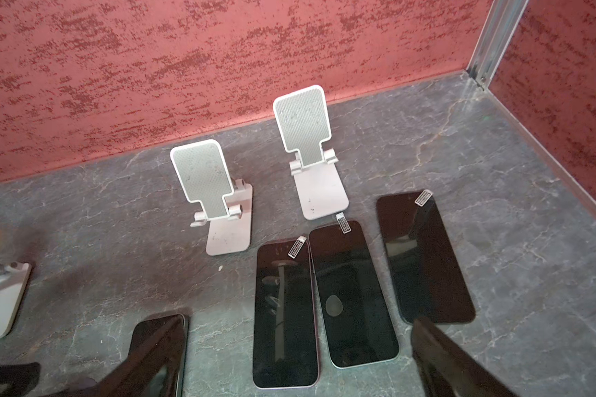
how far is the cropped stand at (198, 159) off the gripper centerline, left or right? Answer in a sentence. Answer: The lateral offset of the cropped stand at (198, 159) from the gripper fingertips is 11.9 cm to the left.
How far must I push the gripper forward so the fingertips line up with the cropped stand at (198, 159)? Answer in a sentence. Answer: The fingertips would come level with the cropped stand at (198, 159) after a forward move of 21.2 cm.
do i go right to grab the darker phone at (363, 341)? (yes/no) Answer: yes
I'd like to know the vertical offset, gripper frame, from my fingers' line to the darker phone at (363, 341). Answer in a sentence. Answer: To line the gripper up with the darker phone at (363, 341) in its own frame, it must move 13.8 cm down.
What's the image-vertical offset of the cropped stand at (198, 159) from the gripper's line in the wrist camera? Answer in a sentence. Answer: From the hand camera's perspective, the cropped stand at (198, 159) is offset from the gripper centerline by 0.5 cm up.
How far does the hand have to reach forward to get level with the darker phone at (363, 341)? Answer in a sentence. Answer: Counting only the direction the gripper points, the darker phone at (363, 341) is ahead of the jaw tips by 9.0 cm.
